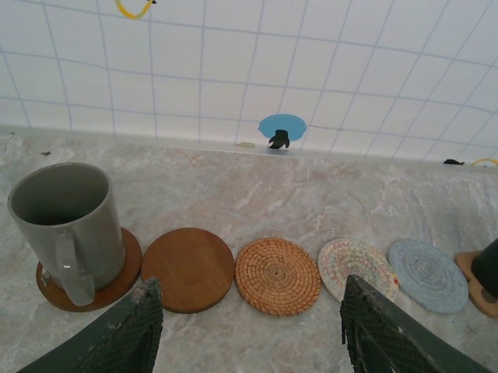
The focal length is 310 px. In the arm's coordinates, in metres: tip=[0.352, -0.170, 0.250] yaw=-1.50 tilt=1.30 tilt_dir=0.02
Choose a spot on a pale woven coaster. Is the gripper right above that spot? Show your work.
Pale woven coaster: pixel (358, 264)
Where the gripper would land: below the image
Offset right in the image ≈ 0.182 m
Offset up in the image ≈ 0.177 m
Image right, in the arm's axes = (cos(yaw), sin(yaw)) = (cos(-1.50), sin(-1.50)) = (0.071, -0.997)
Image up, in the arm's axes = (-sin(yaw), cos(yaw)) = (0.997, 0.071)
Move = offset right × image right + offset up × image up = 0.182 × (0.071, -0.997) + 0.177 × (0.997, 0.071) = (0.189, -0.169) m
New position = tip + move = (0.352, -0.170) + (0.189, -0.169) = (0.541, -0.339) m
Distance to move = √(0.189² + (-0.169)²) = 0.254 m
Lined up (within 0.02 m)? 0.254 ≥ 0.02, so no
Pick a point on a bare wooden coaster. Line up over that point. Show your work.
Bare wooden coaster: pixel (187, 268)
Where the gripper would land: below the image
Offset right in the image ≈ -0.037 m
Offset up in the image ≈ 0.149 m
Image right, in the arm's axes = (cos(yaw), sin(yaw)) = (cos(-1.50), sin(-1.50)) = (0.071, -0.997)
Image up, in the arm's axes = (-sin(yaw), cos(yaw)) = (0.997, 0.071)
Move = offset right × image right + offset up × image up = -0.037 × (0.071, -0.997) + 0.149 × (0.997, 0.071) = (0.146, 0.047) m
New position = tip + move = (0.352, -0.170) + (0.146, 0.047) = (0.498, -0.123) m
Distance to move = √(0.146² + 0.047²) = 0.153 m
Already lined up (within 0.02 m)? 0.153 ≥ 0.02, so no
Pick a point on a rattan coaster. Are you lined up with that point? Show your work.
Rattan coaster: pixel (278, 276)
Where the gripper would land: below the image
Offset right in the image ≈ 0.073 m
Offset up in the image ≈ 0.151 m
Image right, in the arm's axes = (cos(yaw), sin(yaw)) = (cos(-1.50), sin(-1.50)) = (0.071, -0.997)
Image up, in the arm's axes = (-sin(yaw), cos(yaw)) = (0.997, 0.071)
Move = offset right × image right + offset up × image up = 0.073 × (0.071, -0.997) + 0.151 × (0.997, 0.071) = (0.156, -0.062) m
New position = tip + move = (0.352, -0.170) + (0.156, -0.062) = (0.508, -0.232) m
Distance to move = √(0.156² + (-0.062)²) = 0.168 m
Lined up (within 0.02 m)? 0.168 ≥ 0.02, so no
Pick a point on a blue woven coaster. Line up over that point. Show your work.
Blue woven coaster: pixel (426, 273)
Where the gripper would land: below the image
Offset right in the image ≈ 0.277 m
Offset up in the image ≈ 0.170 m
Image right, in the arm's axes = (cos(yaw), sin(yaw)) = (cos(-1.50), sin(-1.50)) = (0.071, -0.997)
Image up, in the arm's axes = (-sin(yaw), cos(yaw)) = (0.997, 0.071)
Move = offset right × image right + offset up × image up = 0.277 × (0.071, -0.997) + 0.170 × (0.997, 0.071) = (0.189, -0.264) m
New position = tip + move = (0.352, -0.170) + (0.189, -0.264) = (0.541, -0.434) m
Distance to move = √(0.189² + (-0.264)²) = 0.325 m
Already lined up (within 0.02 m)? 0.325 ≥ 0.02, so no
